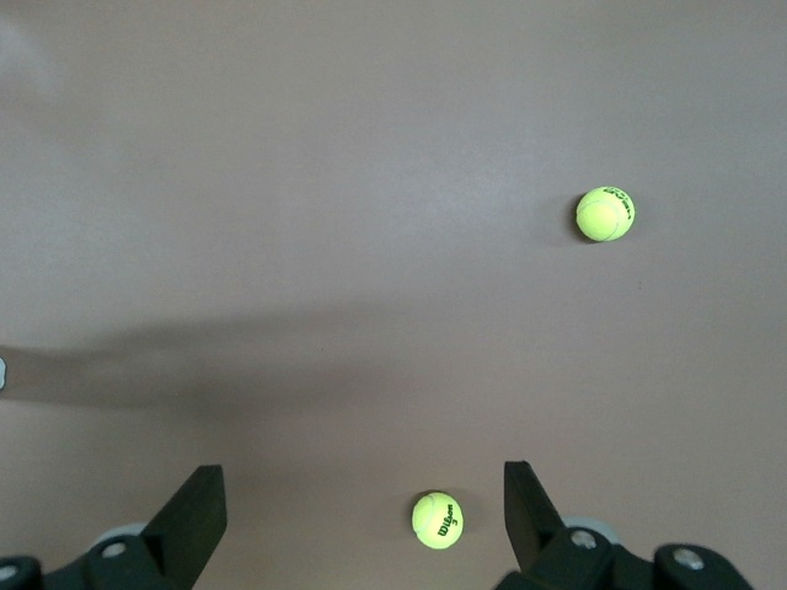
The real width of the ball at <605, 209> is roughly 2.5 inches.
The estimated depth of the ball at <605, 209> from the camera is 21.9 inches.
